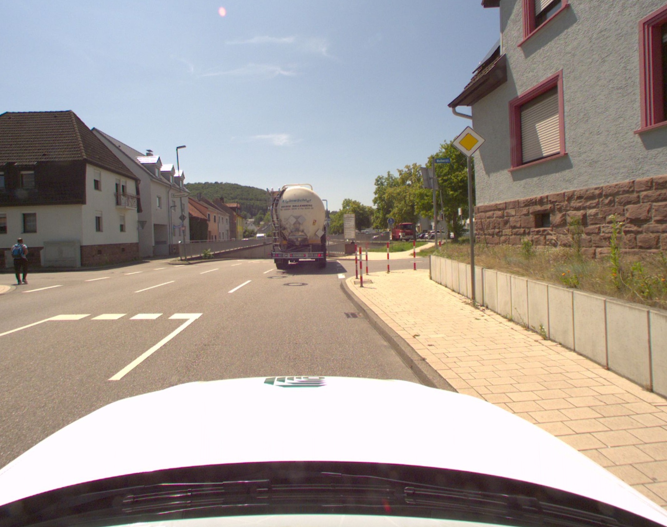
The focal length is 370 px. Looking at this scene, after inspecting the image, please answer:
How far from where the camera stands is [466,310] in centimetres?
679

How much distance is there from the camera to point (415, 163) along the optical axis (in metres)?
44.5

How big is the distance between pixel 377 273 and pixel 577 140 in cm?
704

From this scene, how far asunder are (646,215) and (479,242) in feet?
14.3

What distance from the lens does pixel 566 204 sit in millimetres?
8144

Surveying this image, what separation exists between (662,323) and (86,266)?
2634 cm

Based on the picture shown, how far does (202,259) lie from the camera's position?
30776 millimetres

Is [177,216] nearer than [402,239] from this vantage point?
Yes

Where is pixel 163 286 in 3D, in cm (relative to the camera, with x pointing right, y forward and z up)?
(-548, 1137, -74)

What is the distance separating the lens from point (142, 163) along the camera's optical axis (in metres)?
34.8

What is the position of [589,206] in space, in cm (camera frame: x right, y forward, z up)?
(474, 760, 110)

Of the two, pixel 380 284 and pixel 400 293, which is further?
pixel 380 284

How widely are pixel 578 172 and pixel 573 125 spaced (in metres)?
0.93

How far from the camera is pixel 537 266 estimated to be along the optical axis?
669 centimetres

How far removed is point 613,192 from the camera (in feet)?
23.1

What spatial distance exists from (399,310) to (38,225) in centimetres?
2463

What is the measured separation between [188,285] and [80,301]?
3448 millimetres

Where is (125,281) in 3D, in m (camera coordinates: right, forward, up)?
(-7.85, 13.12, -0.69)

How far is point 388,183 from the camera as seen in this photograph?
52.1m

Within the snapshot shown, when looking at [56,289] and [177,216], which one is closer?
[56,289]

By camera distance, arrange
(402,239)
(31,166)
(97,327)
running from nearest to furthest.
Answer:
(97,327), (31,166), (402,239)

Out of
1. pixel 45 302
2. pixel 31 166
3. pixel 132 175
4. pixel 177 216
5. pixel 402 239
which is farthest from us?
pixel 402 239

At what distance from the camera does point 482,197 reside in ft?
37.6
